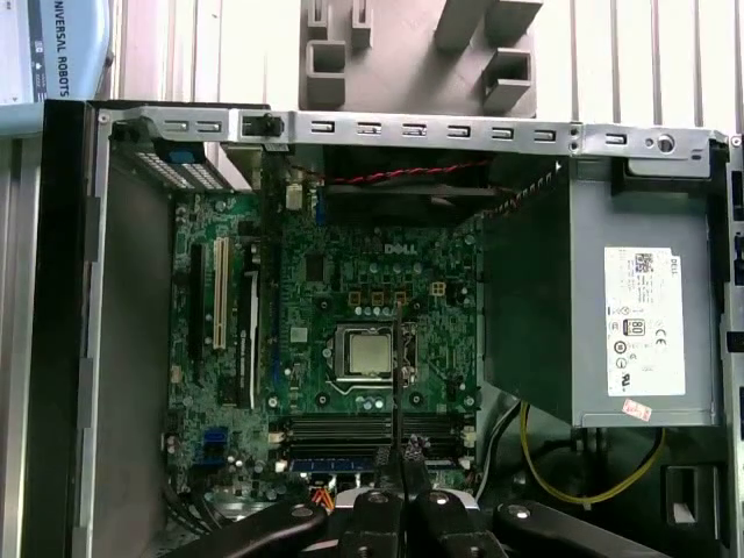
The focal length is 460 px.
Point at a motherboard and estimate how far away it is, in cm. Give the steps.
Location: (293, 302)
Edge pixels: (171, 333), (478, 347)
Apparent span = sqrt((478 - 171)^2 + (347 - 333)^2) = 307 px
Real span: about 24.6 cm
Depth = focal length * real span / apparent span = 460 * 24.6 / 307 = 36.9 cm
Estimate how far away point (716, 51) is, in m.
0.424
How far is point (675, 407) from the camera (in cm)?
23.9
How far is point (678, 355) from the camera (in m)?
0.241
